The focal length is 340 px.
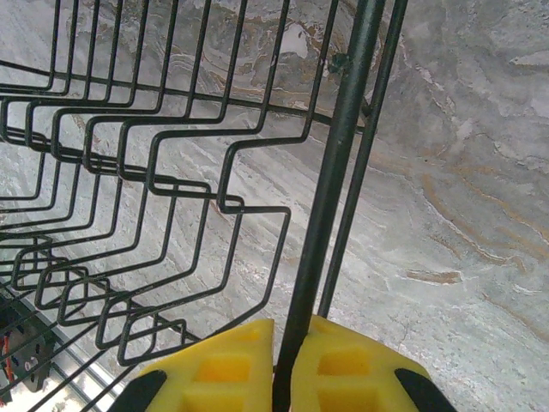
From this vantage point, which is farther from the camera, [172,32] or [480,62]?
[172,32]

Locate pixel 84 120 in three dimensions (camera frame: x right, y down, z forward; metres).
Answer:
(-0.165, -0.074, 0.287)

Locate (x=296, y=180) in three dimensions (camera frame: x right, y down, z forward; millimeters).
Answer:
(12, -15, 196)

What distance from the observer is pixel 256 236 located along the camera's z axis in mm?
211

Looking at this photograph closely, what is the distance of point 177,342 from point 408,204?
0.192 meters

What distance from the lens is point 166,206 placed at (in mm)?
246

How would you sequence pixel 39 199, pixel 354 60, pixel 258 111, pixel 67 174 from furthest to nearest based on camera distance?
pixel 39 199, pixel 67 174, pixel 258 111, pixel 354 60

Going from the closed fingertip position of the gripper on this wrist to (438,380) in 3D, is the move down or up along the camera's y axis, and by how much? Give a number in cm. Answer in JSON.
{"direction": "down", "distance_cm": 5.2}

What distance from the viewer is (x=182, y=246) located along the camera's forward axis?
24.2 centimetres

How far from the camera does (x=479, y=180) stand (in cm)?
15.3

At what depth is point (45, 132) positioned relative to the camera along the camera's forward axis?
31.6 centimetres

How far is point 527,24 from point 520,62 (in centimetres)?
1.5

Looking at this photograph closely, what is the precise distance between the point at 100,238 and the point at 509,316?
279 millimetres

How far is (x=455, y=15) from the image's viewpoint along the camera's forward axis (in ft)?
0.504

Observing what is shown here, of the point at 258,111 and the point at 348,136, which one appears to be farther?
the point at 258,111

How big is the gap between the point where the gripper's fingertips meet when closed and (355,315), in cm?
10.3

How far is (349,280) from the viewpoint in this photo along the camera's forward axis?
18.4cm

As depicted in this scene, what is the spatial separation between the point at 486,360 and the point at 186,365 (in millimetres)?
152

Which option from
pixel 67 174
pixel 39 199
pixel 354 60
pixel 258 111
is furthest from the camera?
pixel 39 199

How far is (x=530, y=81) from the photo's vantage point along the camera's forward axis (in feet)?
0.466

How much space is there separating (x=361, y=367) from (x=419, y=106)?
13.5 centimetres

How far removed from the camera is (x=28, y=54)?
0.323m

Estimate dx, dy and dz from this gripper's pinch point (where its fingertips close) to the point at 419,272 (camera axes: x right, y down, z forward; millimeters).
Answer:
(71, -2, 74)

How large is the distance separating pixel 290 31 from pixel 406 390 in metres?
0.191

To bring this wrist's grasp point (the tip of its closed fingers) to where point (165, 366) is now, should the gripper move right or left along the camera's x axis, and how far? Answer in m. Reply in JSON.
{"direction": "left", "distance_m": 0.023}

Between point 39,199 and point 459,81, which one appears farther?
point 39,199

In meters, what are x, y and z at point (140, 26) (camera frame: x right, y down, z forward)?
(-0.093, -0.124, 0.228)
